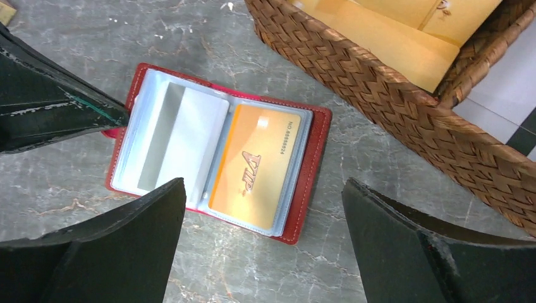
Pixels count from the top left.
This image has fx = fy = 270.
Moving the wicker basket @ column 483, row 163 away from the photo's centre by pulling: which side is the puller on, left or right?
Right
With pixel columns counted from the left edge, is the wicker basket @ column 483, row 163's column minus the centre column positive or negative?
Positive
